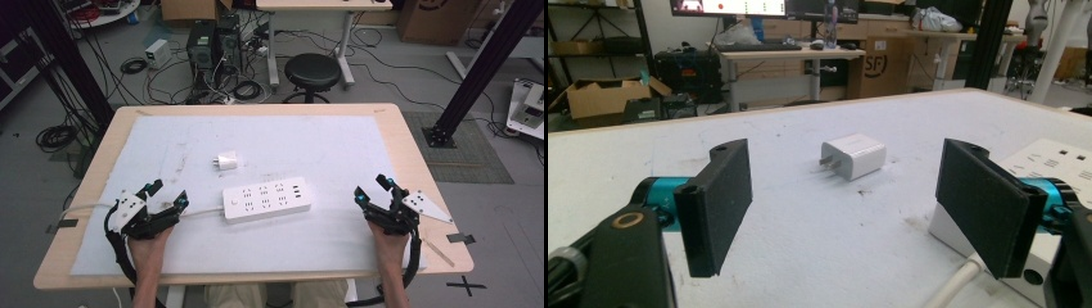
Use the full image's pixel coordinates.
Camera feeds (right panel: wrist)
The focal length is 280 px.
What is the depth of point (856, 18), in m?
1.82
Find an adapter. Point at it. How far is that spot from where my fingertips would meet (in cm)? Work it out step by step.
Where the fingertips would meet: at (843, 172), depth ≈ 11.4 cm
Adapter: at (853, 155), depth ≈ 25.8 cm
Ahead = object depth - fingertip depth = 25.8 - 11.4 = 14.4 cm
Right of the fingertips ≈ 2.2 cm
Down from the fingertips ≈ -0.6 cm
Total distance = √(ahead² + right² + down²) = √(14.4² + 2.2² + (-0.6)²) = 14.6 cm
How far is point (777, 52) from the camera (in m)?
1.41
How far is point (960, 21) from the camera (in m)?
2.11
